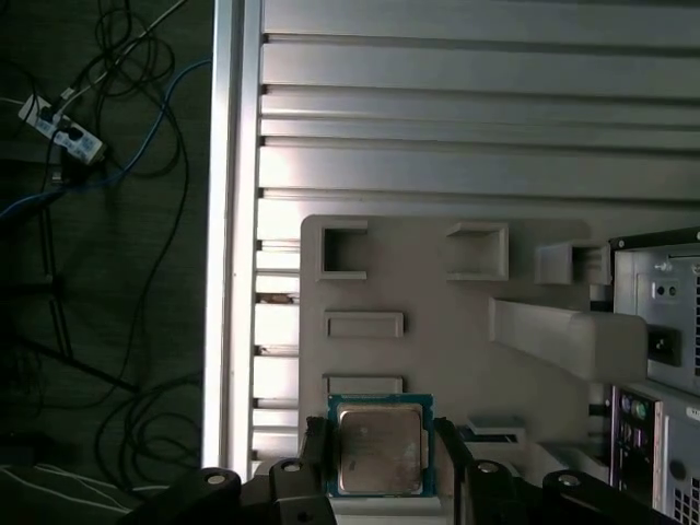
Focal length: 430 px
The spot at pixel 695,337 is 0.068 m above the work surface.
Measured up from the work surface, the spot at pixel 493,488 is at 0.229 m.
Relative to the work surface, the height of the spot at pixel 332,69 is 0.000 m.
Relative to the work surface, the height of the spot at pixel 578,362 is 0.141 m.
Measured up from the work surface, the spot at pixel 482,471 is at 0.220 m.
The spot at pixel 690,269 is 0.063 m above the work surface.
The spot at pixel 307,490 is 0.231 m above the work surface.
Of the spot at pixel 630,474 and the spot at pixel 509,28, the spot at pixel 509,28 is lower.
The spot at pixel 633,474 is 0.038 m above the work surface.
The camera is 0.330 m above the work surface.
